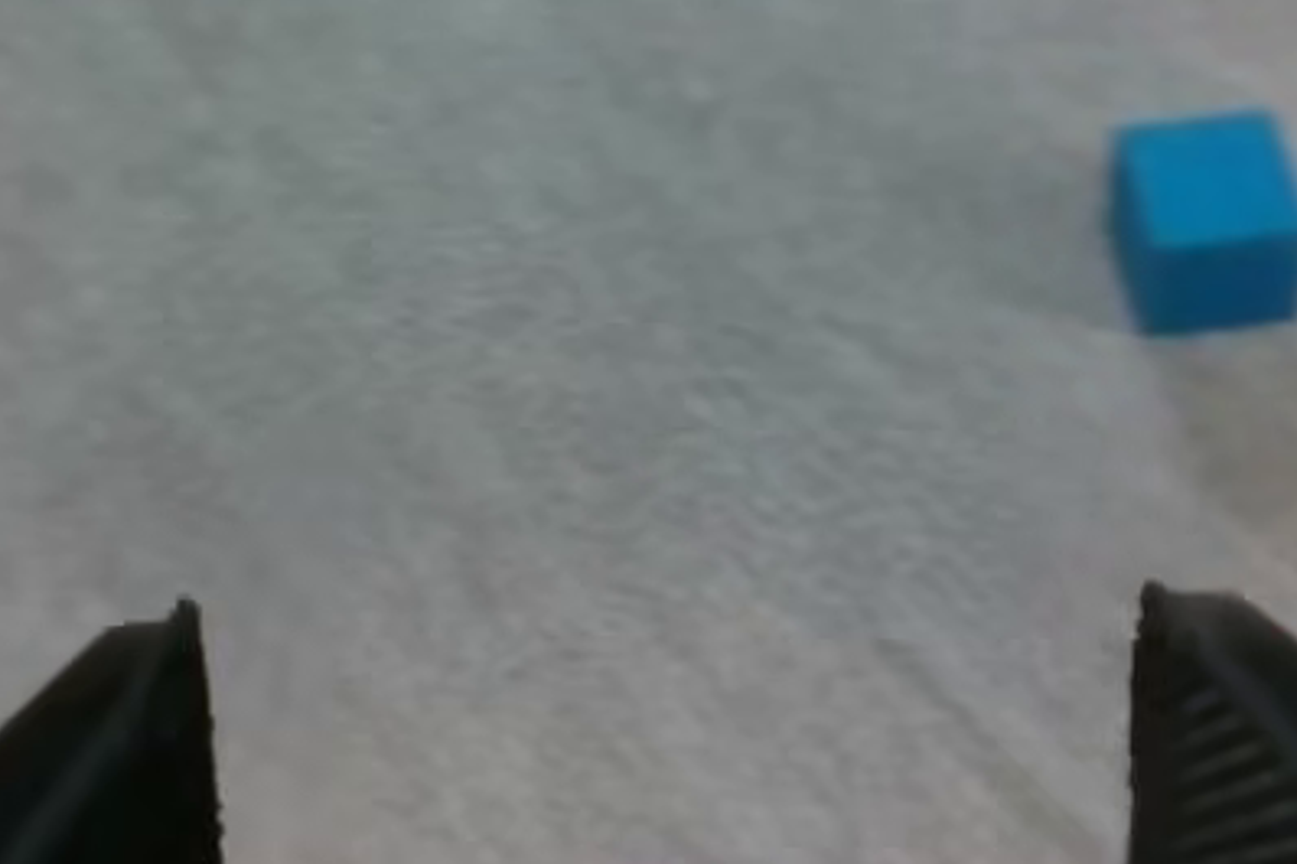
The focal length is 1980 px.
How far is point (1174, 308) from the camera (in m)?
0.507
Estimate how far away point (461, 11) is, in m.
0.617
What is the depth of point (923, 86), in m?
0.579
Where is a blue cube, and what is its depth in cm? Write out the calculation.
Pixel: (1210, 213)
Edge pixels: (1198, 119), (1223, 326)
Size in the image = √((1223 - 1198)² + (326 - 119)²) = 209 px
Real size ≈ 5.3 cm
Distance from the camera = focal length × real size / size in the image = 1980 × 5.3 / 209 = 50.2 cm
